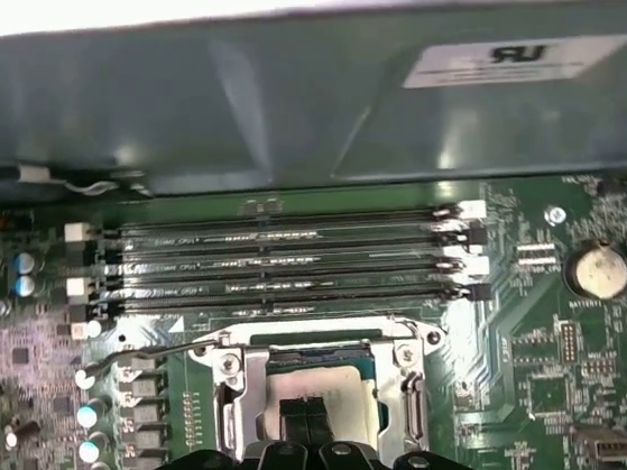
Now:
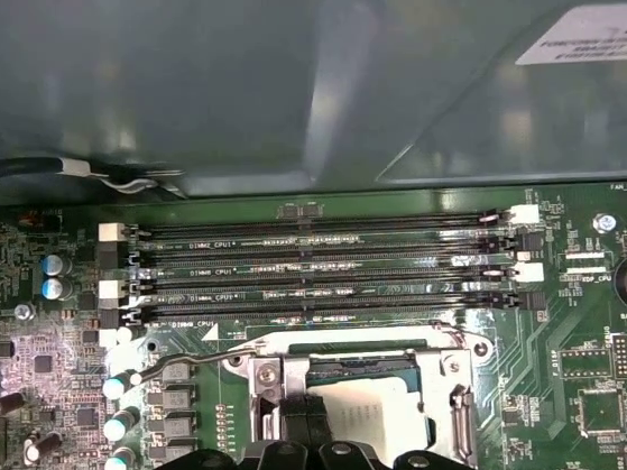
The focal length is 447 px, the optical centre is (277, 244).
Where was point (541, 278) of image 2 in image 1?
[488, 271]
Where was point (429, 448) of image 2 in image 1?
[381, 431]
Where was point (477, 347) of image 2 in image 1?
[430, 336]
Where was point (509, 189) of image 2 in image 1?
[464, 182]
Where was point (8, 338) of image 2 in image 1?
out of view
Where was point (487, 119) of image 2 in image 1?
[407, 128]
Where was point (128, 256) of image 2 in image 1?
[94, 254]
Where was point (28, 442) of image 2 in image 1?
[8, 429]
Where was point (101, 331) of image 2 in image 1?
[73, 325]
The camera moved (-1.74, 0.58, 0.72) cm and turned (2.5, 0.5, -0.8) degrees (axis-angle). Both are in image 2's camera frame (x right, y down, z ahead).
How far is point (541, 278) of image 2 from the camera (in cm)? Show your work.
Match in image 1: (488, 271)
Lens distortion: small
Corrected for the turn = (488, 271) rotated by (-2.5, -0.5, 0.8) degrees = (483, 293)
Parallax in x = 483 - 541 = -58 px
Pixels from centre = 483 - 277 = 206 px
Depth = (focal length * move right - pixels from centre * move ahead) / parallax = (447 * (-1.74) - 206 * 0.72) / (-58) = (-777.78 - 148.32) / (-58) = -926.1 / (-58) = 16.0 cm
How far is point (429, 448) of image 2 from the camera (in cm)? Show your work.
Match in image 1: (381, 431)
Lens distortion: small
Corrected for the turn = (381, 431) rotated by (-2.5, -0.5, 0.8) degrees = (376, 455)
Parallax in x = 376 - 429 = -53 px
Pixels from centre = 376 - 277 = 99 px
Depth = (focal length * move right - pixels from centre * move ahead) / parallax = (447 * (-1.74) - 99 * 0.72) / (-53) = (-777.78 - 71.28) / (-53) = -849.06 / (-53) = 16.0 cm
